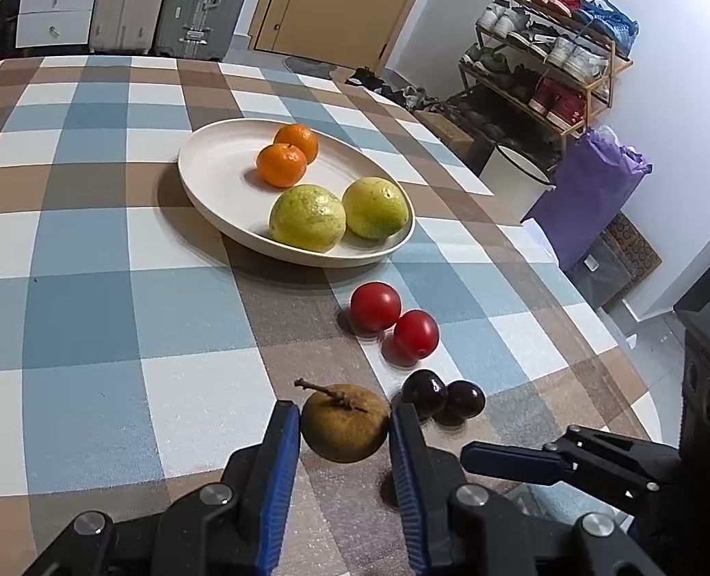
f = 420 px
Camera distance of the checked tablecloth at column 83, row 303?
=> Approx. 19.7 cm.
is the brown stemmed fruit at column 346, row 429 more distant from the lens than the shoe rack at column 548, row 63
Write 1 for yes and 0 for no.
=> 0
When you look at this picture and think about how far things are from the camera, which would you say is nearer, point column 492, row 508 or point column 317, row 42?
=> Point column 492, row 508.
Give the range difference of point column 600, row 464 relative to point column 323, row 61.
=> Approx. -216.9 cm.
